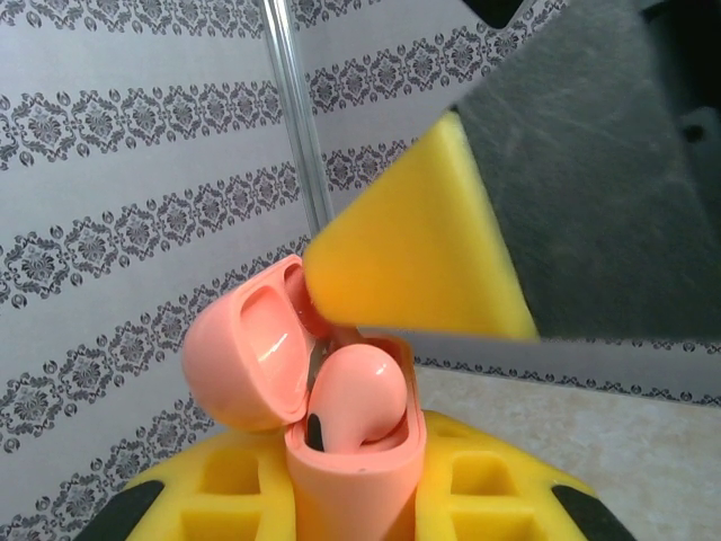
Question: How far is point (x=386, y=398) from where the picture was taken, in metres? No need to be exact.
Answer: 0.06 metres.

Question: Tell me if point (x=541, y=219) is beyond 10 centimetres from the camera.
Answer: No.

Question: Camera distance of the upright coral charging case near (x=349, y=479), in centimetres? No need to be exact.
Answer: 6 centimetres.

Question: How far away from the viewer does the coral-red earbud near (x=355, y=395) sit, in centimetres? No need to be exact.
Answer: Estimated at 6 centimetres.

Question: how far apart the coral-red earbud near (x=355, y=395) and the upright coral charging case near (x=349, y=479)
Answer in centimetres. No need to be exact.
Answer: roughly 1 centimetre

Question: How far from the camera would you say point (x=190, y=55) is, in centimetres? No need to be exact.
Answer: The camera is 61 centimetres from point (x=190, y=55).

